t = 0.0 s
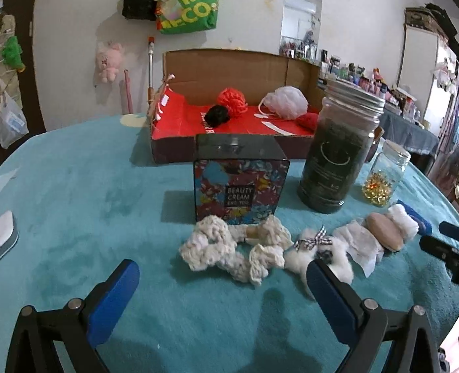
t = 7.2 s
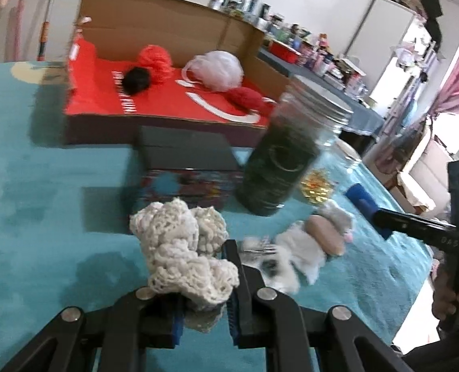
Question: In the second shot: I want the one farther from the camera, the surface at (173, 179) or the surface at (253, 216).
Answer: The surface at (253, 216)

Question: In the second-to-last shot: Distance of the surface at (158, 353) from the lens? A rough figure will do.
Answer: 3 inches

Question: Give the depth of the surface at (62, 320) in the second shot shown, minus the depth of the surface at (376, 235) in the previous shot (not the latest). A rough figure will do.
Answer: -4 inches

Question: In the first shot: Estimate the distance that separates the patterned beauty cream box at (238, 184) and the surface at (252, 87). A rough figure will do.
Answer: 15 inches

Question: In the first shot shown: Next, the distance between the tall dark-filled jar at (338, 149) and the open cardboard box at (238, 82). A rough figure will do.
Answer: 14 inches

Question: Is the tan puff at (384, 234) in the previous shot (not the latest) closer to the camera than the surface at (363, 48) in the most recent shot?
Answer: Yes

